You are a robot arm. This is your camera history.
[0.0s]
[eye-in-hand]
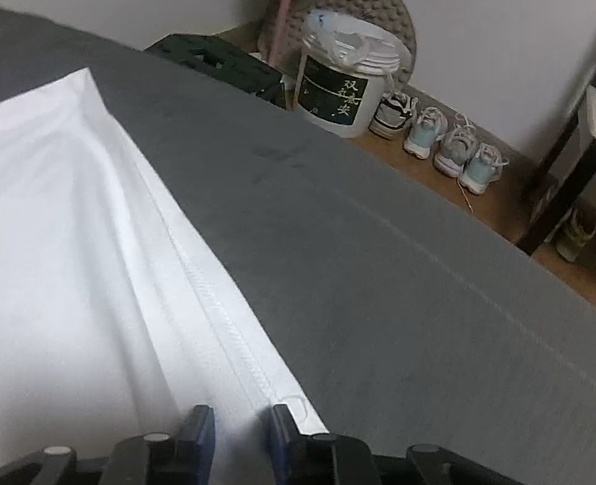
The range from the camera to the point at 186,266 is 18.7cm.
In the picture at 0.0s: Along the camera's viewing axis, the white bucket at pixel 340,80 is 100.0cm out.
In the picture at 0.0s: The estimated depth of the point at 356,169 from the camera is 28.0cm.
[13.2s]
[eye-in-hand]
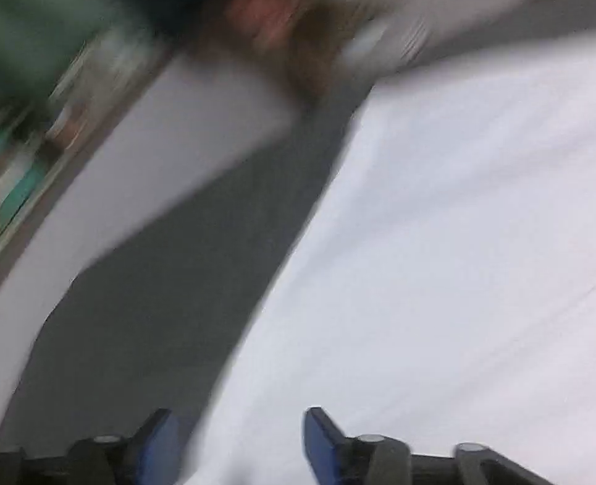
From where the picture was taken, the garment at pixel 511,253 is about 22.9cm away.
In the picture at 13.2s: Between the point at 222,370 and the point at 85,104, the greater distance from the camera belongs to the point at 85,104.
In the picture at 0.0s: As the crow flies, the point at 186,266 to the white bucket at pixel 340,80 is 91.0cm.
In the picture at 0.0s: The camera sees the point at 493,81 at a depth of 120.3cm.
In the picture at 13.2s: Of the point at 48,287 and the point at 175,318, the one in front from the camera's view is the point at 175,318.
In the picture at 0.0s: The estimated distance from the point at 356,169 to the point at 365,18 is 113.0cm.
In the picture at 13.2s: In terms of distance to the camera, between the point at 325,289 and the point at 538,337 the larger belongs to the point at 325,289.
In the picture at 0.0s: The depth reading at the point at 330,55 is 95.9cm.
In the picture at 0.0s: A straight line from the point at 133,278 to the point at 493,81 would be 131.6cm long.
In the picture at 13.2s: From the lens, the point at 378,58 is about 108.9cm away.
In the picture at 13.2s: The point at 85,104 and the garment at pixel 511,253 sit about 119.9cm from each other.
